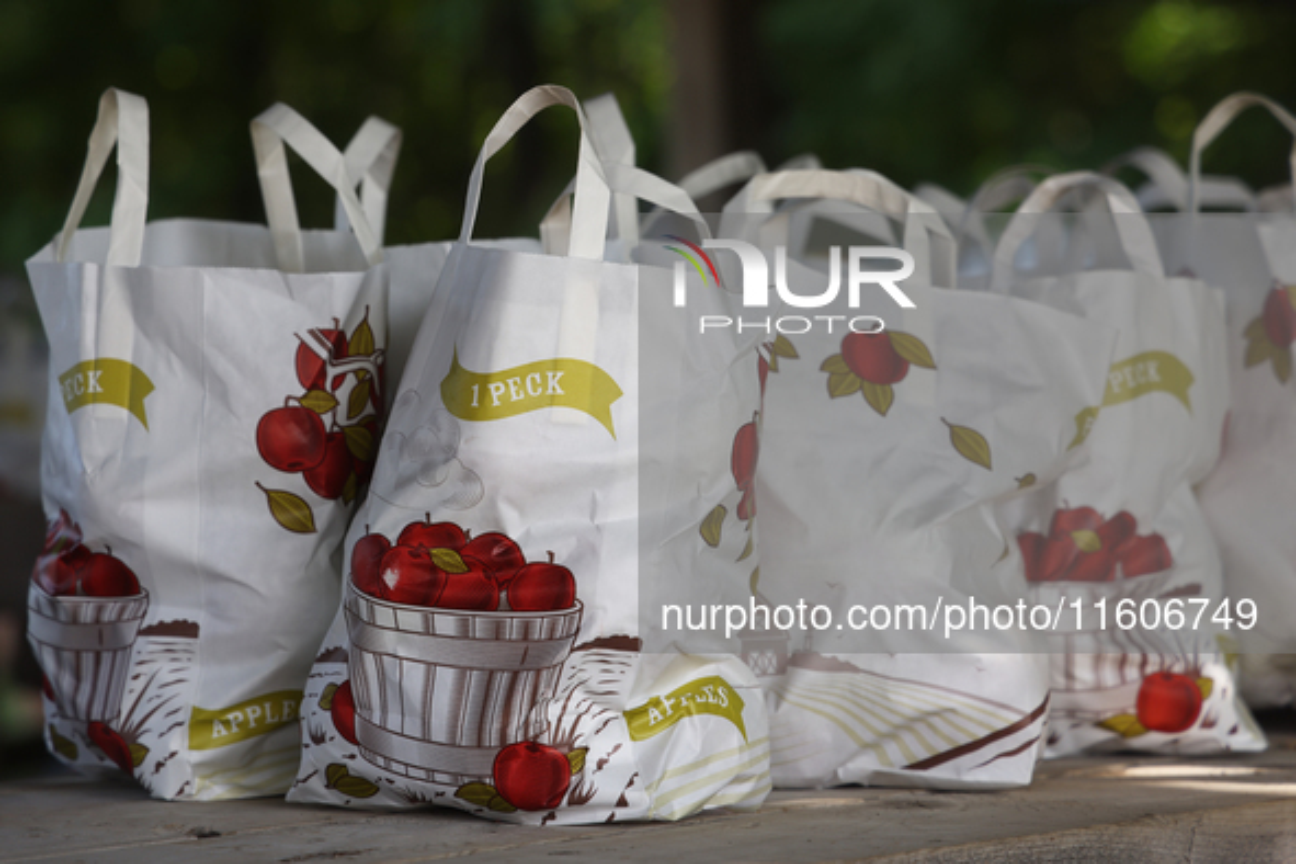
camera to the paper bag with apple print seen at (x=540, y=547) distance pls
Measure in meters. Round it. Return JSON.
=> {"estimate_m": 1.06}
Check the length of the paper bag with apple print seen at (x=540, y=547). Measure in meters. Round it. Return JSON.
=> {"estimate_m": 0.44}
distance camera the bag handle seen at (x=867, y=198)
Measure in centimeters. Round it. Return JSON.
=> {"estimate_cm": 125}
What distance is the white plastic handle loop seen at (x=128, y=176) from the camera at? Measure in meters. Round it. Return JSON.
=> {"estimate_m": 1.14}
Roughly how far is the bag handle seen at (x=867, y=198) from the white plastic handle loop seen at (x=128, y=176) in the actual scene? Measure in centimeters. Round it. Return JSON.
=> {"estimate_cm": 50}
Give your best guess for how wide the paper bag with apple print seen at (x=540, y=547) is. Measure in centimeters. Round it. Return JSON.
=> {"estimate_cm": 24}
